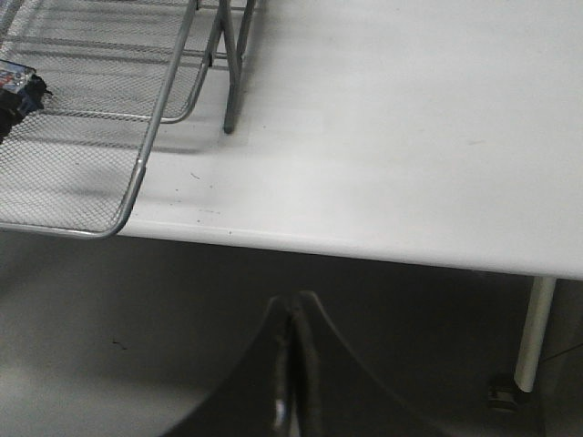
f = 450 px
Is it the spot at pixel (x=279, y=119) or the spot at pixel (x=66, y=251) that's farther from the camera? spot at pixel (x=66, y=251)
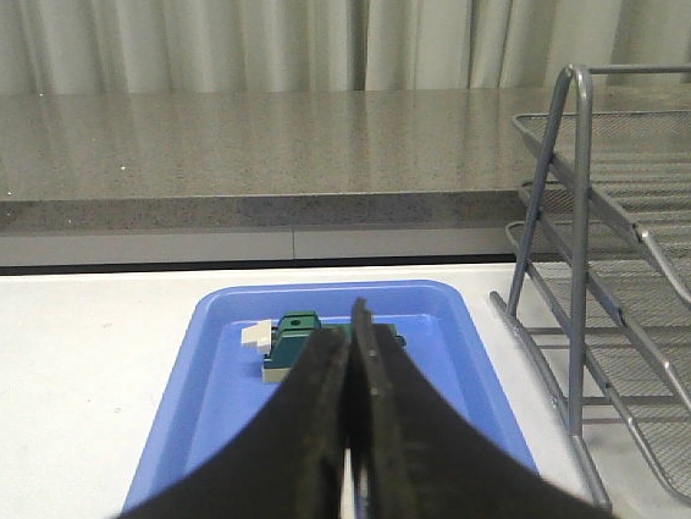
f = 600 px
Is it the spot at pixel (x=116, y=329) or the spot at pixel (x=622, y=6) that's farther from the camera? spot at pixel (x=622, y=6)
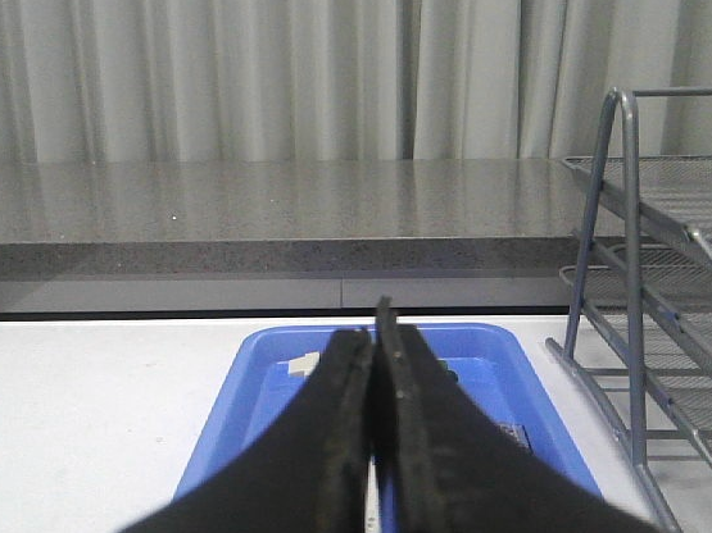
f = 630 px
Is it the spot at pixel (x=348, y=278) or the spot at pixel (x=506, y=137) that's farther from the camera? spot at pixel (x=506, y=137)
